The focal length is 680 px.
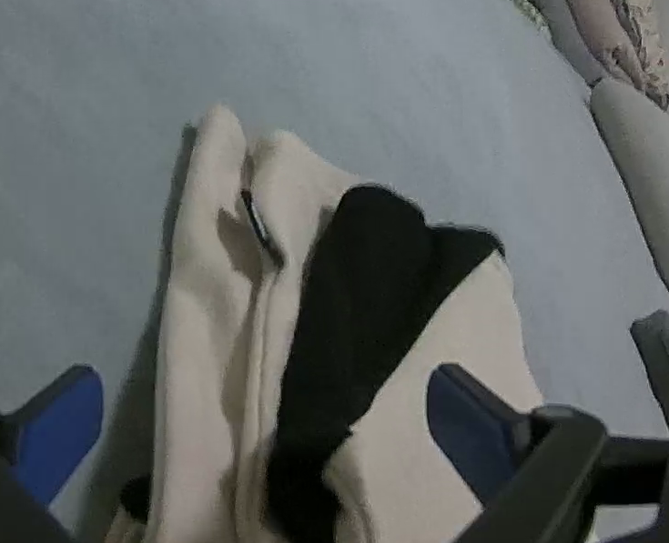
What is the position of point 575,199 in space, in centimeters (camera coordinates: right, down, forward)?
(31.2, -8.8, 83.4)

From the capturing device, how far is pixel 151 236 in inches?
9.13

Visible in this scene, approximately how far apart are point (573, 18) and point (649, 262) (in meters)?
1.327

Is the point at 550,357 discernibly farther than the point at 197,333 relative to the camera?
Yes

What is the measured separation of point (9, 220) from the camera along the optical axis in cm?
18.7

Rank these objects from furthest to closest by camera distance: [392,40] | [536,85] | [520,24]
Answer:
[520,24] → [536,85] → [392,40]

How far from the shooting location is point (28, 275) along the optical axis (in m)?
0.184

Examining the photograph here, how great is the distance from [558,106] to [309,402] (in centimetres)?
104.8

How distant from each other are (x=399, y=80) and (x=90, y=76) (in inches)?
12.94

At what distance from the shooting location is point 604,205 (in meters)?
0.992

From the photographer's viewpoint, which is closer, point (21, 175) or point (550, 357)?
point (21, 175)

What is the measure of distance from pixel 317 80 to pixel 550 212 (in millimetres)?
376

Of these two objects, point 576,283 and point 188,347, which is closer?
point 188,347

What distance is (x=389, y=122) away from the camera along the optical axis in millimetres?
465

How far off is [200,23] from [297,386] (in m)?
0.215

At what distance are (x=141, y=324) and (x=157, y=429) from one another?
0.157 ft

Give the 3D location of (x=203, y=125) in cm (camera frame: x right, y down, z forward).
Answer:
(-5.5, -6.1, 27.6)

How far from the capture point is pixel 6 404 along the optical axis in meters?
0.160

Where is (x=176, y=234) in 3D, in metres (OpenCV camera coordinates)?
(-0.054, -0.013, 0.229)

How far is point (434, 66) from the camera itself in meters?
0.629

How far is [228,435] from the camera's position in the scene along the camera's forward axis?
18.2 cm

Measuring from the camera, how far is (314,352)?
0.714ft

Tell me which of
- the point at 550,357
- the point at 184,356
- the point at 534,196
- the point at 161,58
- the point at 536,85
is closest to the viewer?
the point at 184,356
